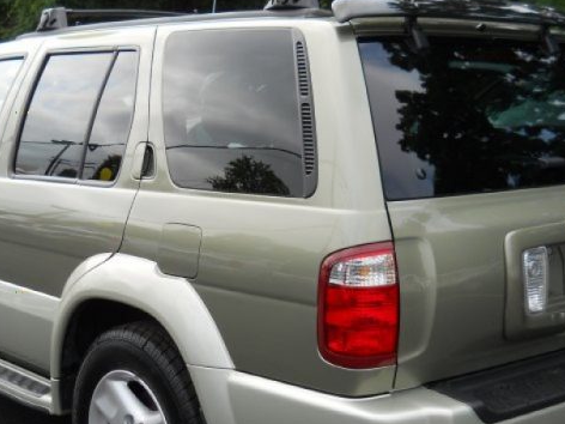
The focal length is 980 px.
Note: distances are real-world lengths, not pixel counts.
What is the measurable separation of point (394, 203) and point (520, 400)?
692 mm

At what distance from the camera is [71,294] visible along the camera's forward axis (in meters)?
3.51

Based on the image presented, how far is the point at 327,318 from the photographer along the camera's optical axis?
2759 millimetres

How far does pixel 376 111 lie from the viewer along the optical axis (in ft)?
9.64

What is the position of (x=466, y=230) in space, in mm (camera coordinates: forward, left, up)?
(2895, -539, -55)

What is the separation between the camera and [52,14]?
4530 mm

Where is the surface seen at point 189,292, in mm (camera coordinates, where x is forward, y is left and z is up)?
(3080, 293, -255)

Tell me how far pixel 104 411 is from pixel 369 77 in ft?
4.93

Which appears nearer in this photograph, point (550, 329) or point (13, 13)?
point (550, 329)

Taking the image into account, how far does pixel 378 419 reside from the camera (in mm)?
2662

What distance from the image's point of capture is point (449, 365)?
2.87 meters

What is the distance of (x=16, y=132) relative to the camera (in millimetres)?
4102

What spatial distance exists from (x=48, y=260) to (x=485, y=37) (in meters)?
1.80

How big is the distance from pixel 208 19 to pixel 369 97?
31.5 inches

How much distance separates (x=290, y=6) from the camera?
3.26 m

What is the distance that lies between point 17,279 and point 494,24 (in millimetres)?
2087

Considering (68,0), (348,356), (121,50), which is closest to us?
(348,356)

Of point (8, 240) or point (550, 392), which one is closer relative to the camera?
point (550, 392)

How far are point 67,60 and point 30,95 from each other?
0.79 ft

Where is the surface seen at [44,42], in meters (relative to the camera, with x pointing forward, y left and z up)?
(4.19, 1.02, 0.73)

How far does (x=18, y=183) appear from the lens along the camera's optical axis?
3970 millimetres

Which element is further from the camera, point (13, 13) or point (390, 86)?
point (13, 13)

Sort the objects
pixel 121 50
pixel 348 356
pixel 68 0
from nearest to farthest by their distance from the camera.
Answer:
1. pixel 348 356
2. pixel 121 50
3. pixel 68 0
